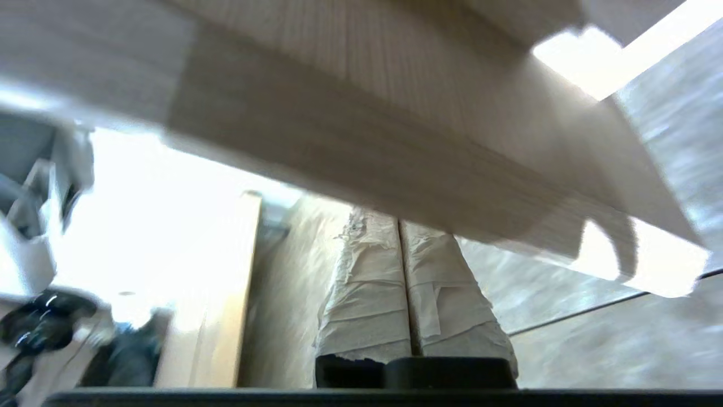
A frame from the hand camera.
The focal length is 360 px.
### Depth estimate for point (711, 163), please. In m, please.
0.193 meters

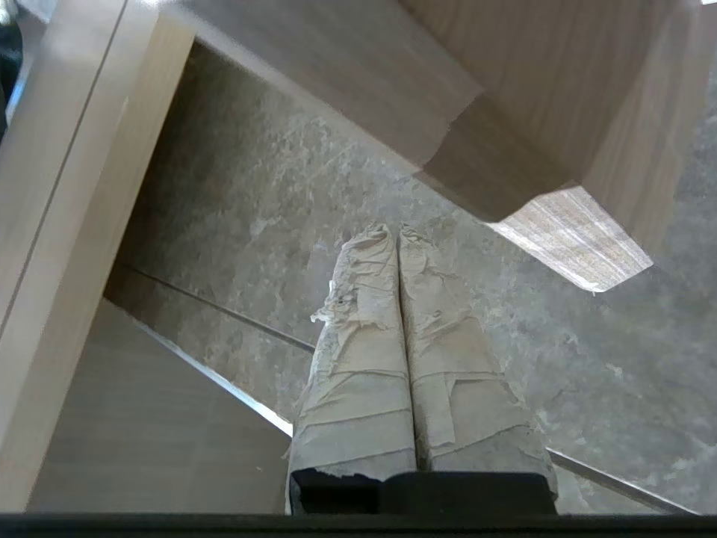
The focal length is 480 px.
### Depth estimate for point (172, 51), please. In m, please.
0.536 meters

